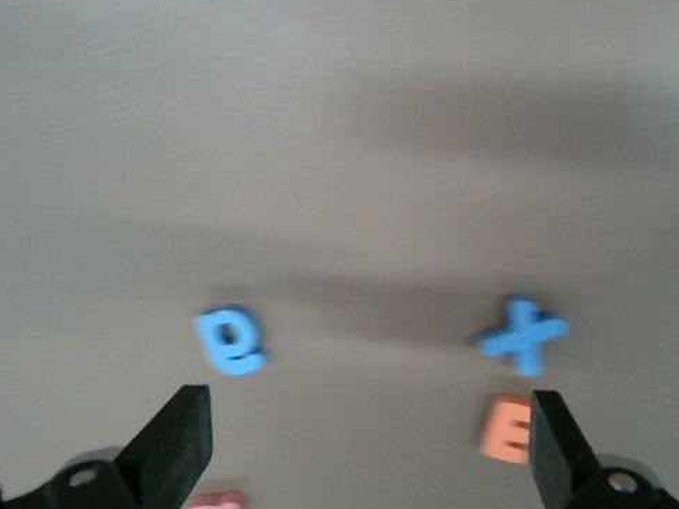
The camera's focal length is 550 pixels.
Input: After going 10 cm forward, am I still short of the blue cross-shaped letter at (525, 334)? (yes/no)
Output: No.
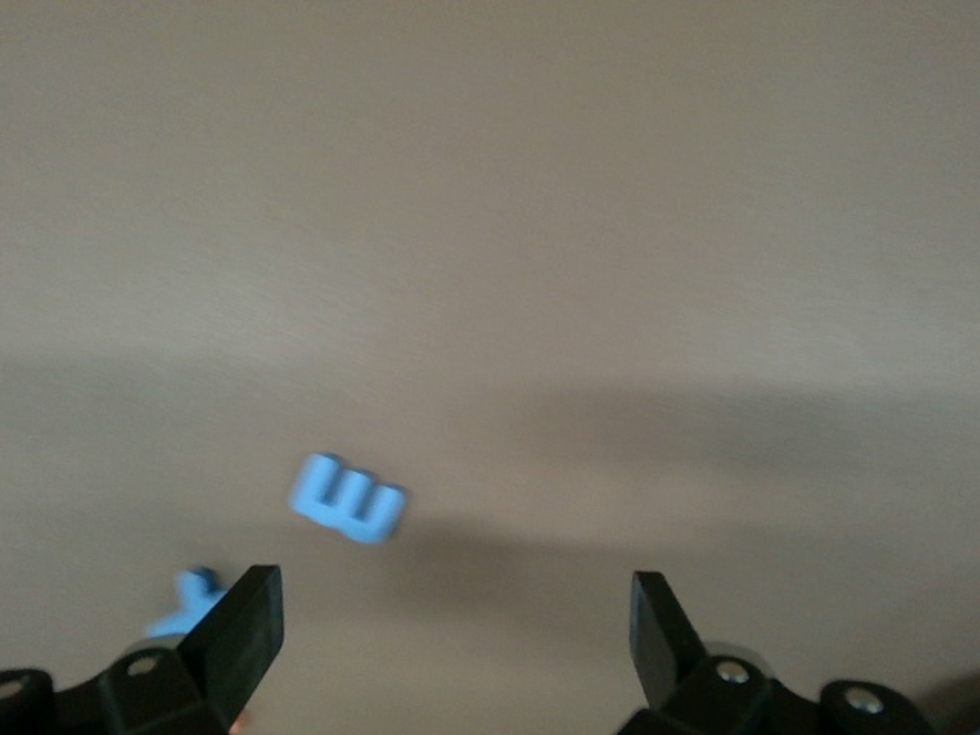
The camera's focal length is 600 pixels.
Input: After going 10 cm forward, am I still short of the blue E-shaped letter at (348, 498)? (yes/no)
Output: No.
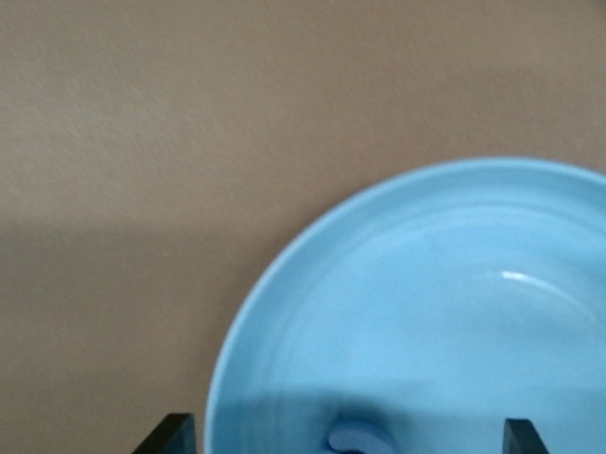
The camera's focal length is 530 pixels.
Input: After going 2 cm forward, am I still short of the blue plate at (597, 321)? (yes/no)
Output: Yes.
